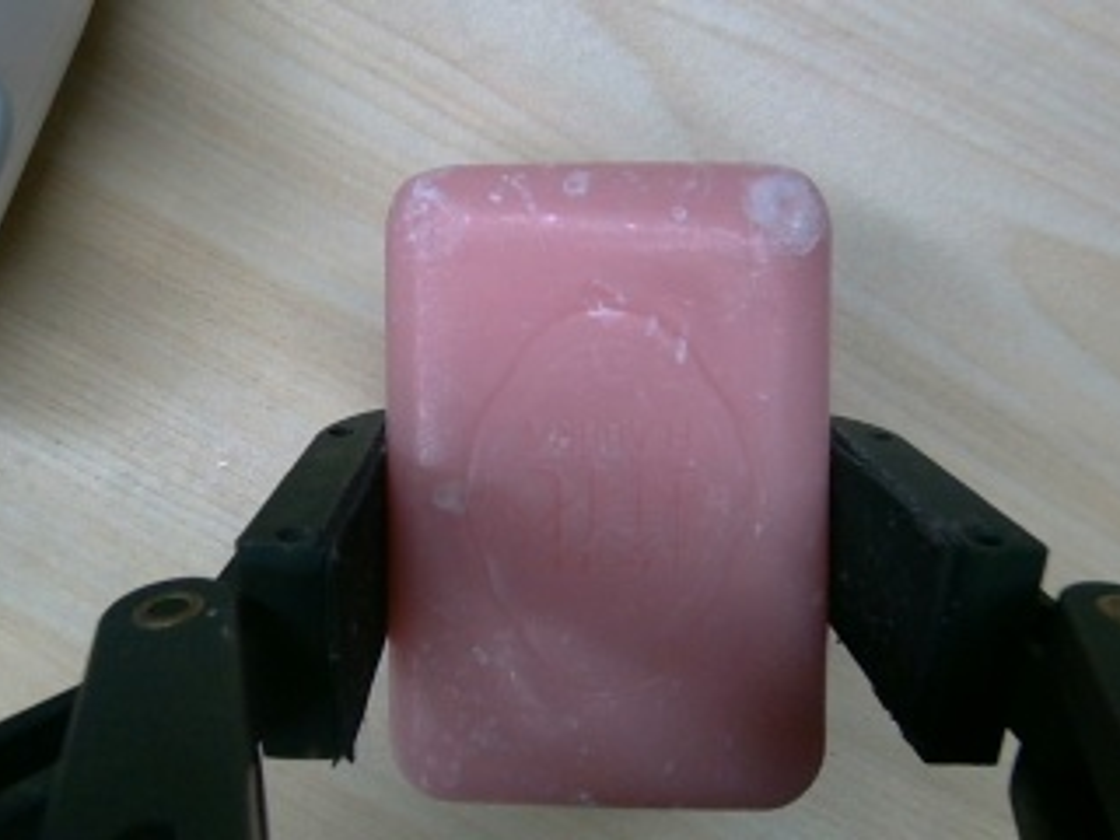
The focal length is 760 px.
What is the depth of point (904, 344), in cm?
13.5
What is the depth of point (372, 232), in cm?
13.8
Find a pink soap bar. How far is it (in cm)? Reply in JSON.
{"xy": [610, 288], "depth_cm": 8.0}
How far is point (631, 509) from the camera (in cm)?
8.2
